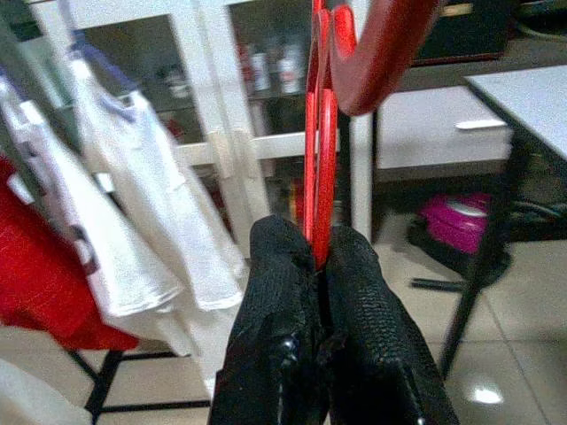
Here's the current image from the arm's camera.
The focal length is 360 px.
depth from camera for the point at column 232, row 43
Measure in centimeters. 81.6 centimeters
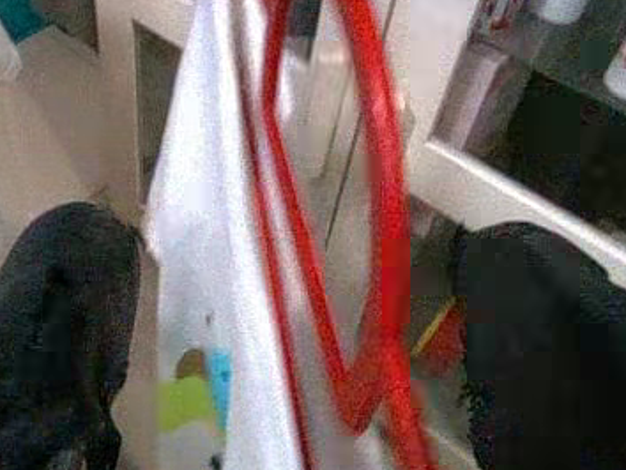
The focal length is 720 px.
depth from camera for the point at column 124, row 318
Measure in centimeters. 9.0 centimeters
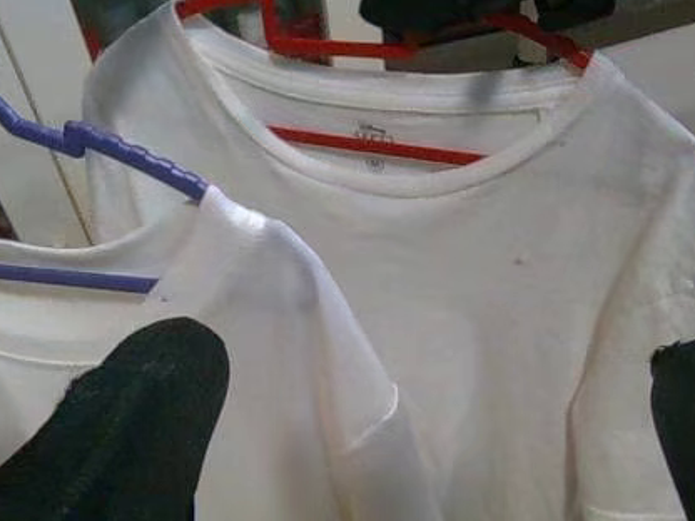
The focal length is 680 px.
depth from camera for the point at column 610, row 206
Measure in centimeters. 32.6 centimeters
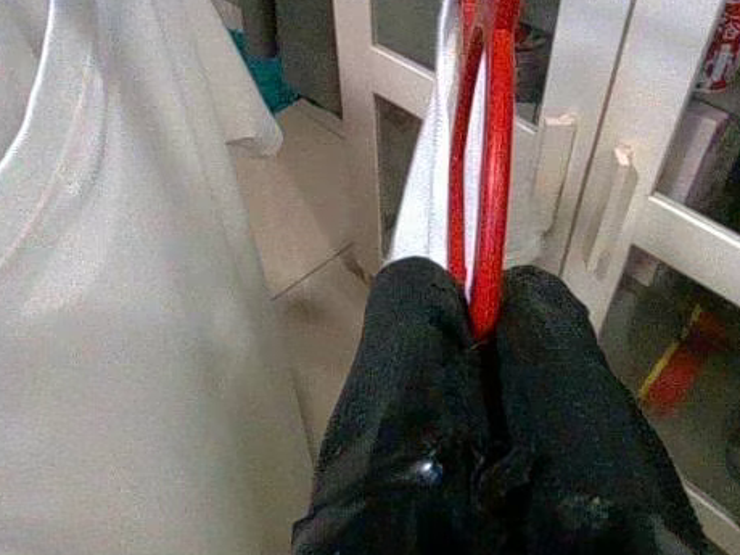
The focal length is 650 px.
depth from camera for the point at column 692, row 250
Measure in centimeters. 59.3 centimeters
